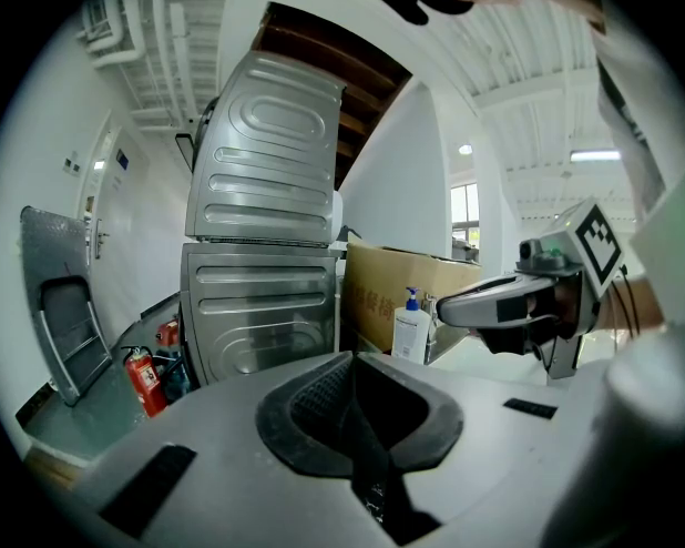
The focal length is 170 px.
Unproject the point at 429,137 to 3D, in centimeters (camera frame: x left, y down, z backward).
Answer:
(-65.3, -104.8, -96.4)

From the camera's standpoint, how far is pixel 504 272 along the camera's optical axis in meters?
1.23

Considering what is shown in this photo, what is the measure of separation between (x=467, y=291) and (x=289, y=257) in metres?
0.49

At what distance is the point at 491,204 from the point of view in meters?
1.25

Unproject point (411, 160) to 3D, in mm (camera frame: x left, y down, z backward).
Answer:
(-549, -917, -1125)

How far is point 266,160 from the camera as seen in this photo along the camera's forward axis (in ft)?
1.47

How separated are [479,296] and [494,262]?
178.2 cm

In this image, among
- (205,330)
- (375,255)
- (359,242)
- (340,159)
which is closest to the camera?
(205,330)

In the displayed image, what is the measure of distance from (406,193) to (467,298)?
1.33m

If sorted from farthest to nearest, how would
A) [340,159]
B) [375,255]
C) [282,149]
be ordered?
1. [340,159]
2. [375,255]
3. [282,149]

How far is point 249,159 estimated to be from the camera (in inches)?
16.56

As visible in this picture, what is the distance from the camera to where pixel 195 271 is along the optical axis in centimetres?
38.6

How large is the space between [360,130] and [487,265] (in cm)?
182.6

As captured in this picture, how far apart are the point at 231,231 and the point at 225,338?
32.4 centimetres

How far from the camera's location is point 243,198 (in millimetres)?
432

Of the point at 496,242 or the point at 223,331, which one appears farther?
the point at 496,242

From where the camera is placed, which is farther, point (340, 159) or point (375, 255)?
point (340, 159)

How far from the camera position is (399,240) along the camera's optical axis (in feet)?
4.22

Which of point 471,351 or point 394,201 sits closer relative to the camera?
point 471,351

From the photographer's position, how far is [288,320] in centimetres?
54.4

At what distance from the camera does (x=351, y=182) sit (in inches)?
70.79

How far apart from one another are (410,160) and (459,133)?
3.833 feet

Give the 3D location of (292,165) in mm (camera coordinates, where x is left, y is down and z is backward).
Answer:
(172, -363, -493)
